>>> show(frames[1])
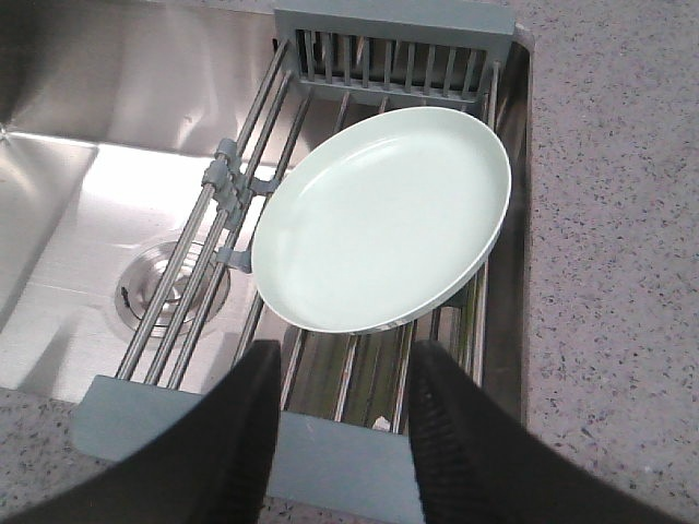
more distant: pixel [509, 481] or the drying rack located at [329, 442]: The drying rack located at [329, 442]
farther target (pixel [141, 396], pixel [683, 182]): Pixel [683, 182]
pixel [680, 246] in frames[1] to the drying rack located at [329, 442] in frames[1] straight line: 21.0 centimeters
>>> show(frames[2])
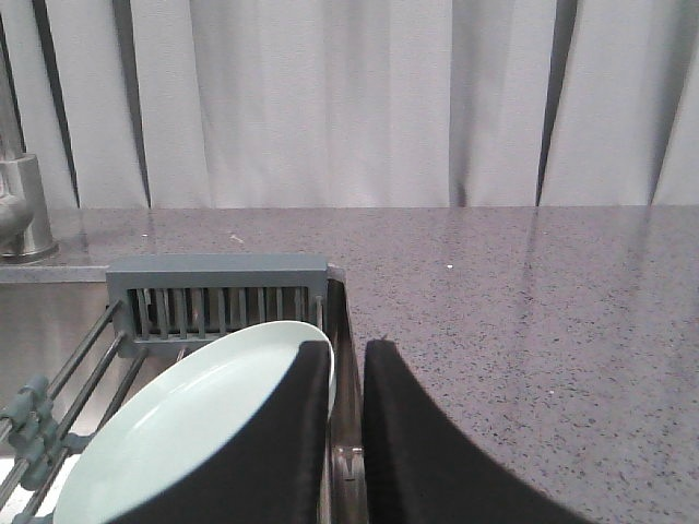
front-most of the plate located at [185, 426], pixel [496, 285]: The plate located at [185, 426]
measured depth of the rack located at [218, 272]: 46.4 centimeters
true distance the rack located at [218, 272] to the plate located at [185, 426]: 14.3 centimeters
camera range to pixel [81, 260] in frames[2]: 50.0 centimeters
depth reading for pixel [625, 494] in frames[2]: 25.1 centimeters
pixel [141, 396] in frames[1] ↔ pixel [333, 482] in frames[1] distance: 9.8 centimeters
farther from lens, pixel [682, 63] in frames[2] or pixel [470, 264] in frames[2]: Pixel [682, 63] in frames[2]
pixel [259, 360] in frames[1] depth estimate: 10.6 centimeters
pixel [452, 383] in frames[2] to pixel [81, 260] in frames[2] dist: 36.3 centimeters
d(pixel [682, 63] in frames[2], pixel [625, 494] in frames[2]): 54.0 centimeters
